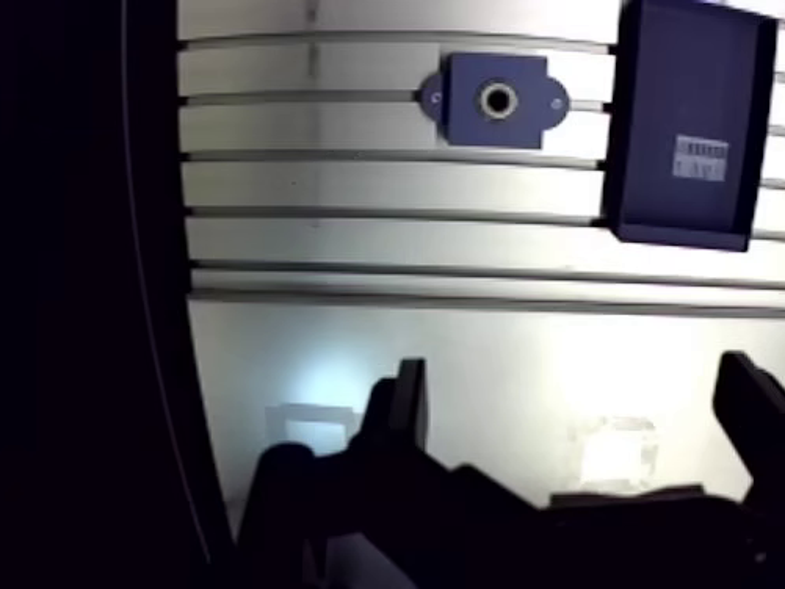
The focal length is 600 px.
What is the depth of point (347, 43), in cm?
45.0
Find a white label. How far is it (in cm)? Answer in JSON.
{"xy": [702, 155], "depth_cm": 48.2}
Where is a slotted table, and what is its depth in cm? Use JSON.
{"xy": [433, 188], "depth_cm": 49.6}
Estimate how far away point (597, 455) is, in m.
0.586
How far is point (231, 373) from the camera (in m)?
0.541
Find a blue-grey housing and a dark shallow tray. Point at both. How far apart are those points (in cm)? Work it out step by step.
Blue-grey housing: pixel (463, 101), depth ≈ 44.6 cm
Dark shallow tray: pixel (679, 235), depth ≈ 48.5 cm
Difference across the image ≈ 20.7 cm
Depth difference = 48.5 - 44.6 = 3.9 cm
Total distance = √(difference across the image² + depth difference²) = √(20.7² + 3.9²) = 21.1 cm
